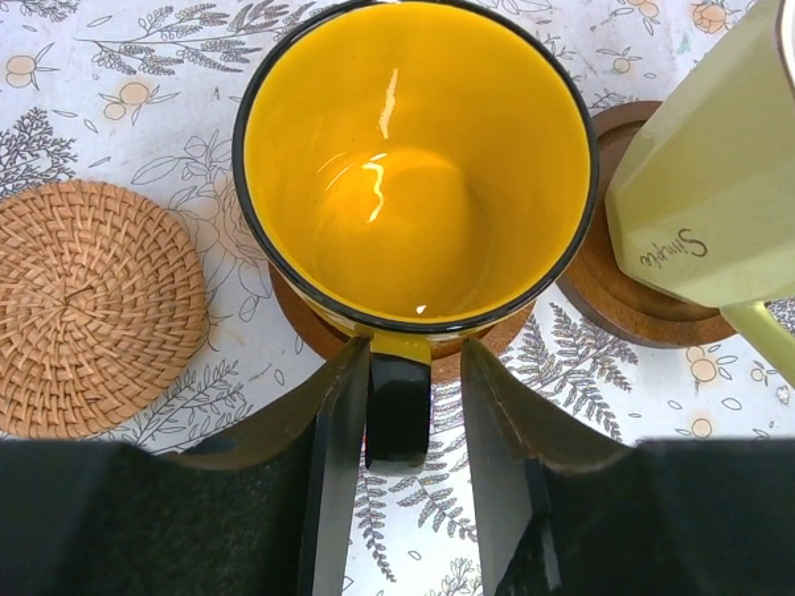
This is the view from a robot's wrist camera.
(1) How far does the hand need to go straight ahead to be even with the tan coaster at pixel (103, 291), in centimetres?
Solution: 4.1 cm from the fingertips.
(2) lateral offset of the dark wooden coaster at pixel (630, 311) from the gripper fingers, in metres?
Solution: Should be 0.086 m to the right.
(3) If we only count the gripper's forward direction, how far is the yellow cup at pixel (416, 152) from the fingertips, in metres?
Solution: Approx. 0.071 m.
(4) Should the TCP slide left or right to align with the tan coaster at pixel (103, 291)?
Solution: Looks like left.
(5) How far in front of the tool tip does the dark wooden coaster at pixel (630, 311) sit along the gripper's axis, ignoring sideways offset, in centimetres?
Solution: 4.2 cm ahead.
